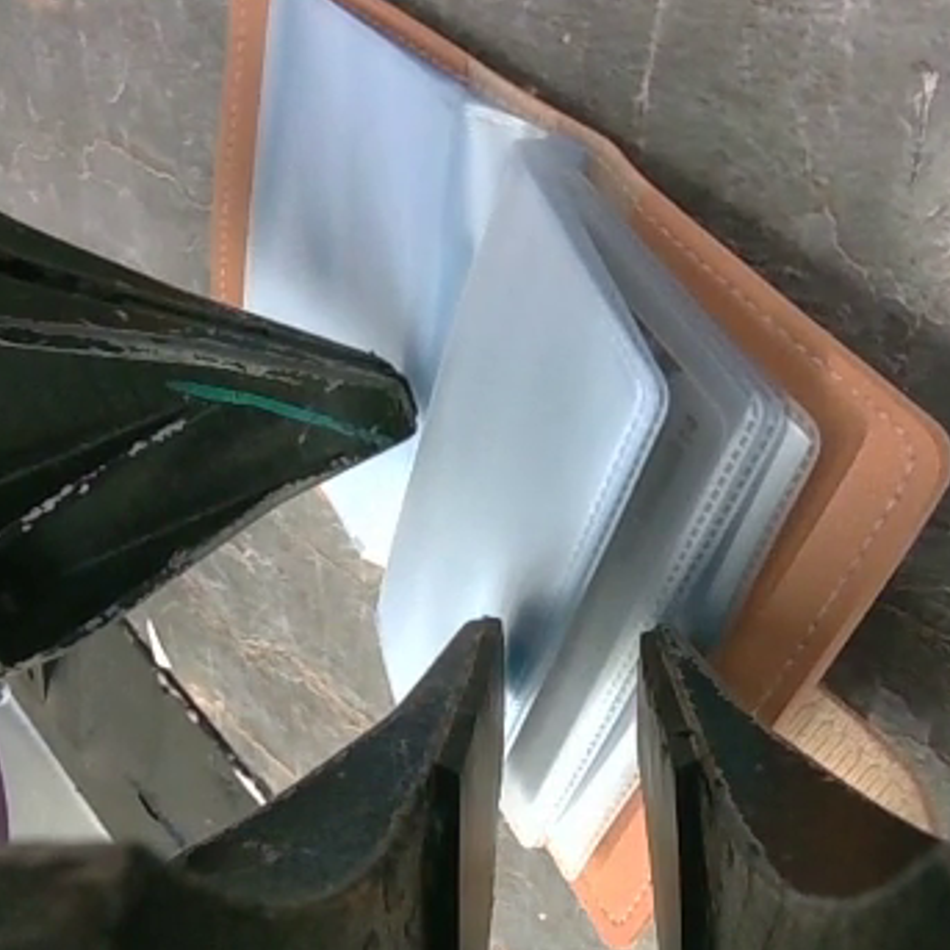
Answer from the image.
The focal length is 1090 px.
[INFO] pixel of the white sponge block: No white sponge block visible
